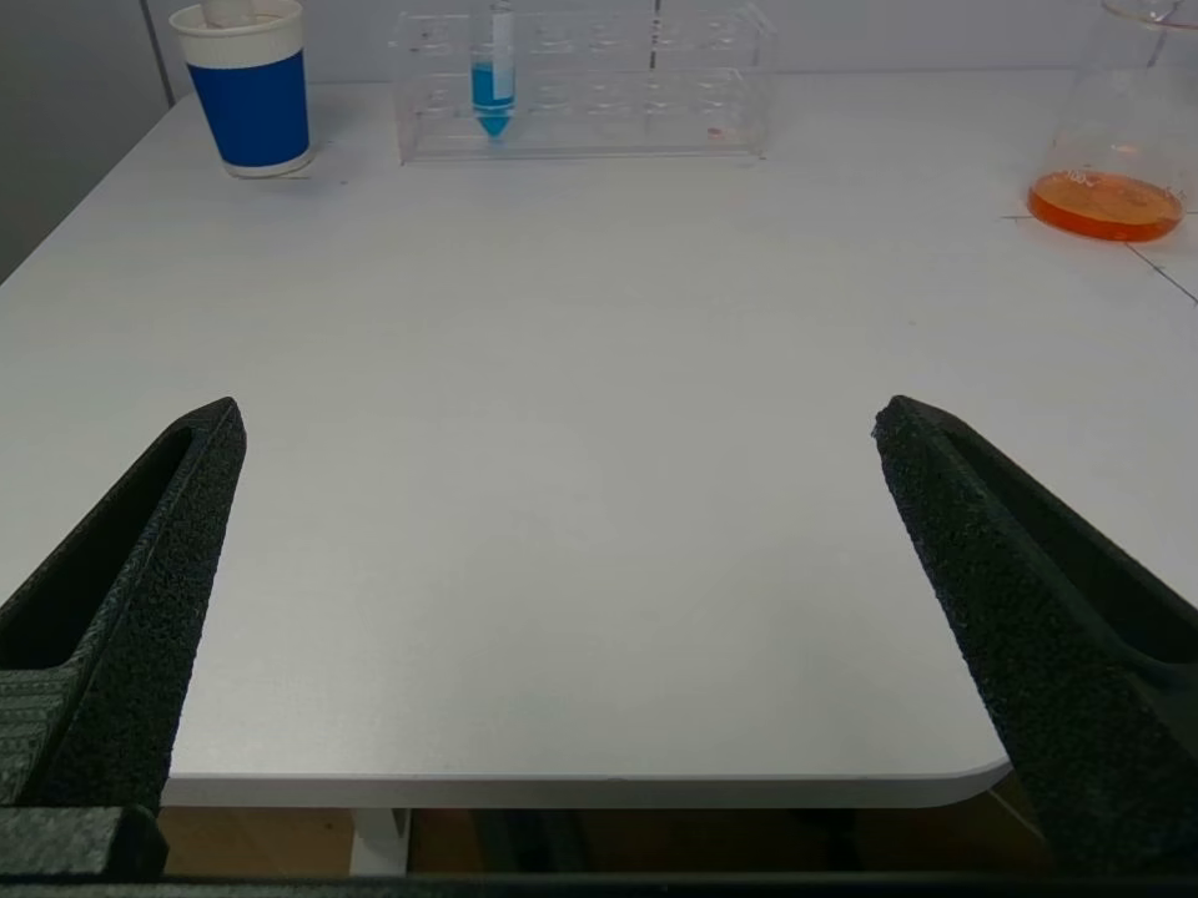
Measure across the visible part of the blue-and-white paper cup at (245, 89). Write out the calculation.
True size: about 6.6 cm
Opposite edges: (197, 93), (305, 85)
Apparent size = sqrt((305 - 197)^2 + (93 - 85)^2) = 108 px
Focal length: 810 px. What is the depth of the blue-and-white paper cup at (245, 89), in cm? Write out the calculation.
Depth = focal length * true size / apparent size = 810 * 6.6 / 108 = 49.5 cm
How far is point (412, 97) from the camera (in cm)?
56.3
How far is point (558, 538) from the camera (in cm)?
27.7
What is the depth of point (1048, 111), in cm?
56.8
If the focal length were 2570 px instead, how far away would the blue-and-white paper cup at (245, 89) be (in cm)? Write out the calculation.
Depth = focal length * true size / apparent size = 2570 * 6.6 / 108 = 157.1 cm
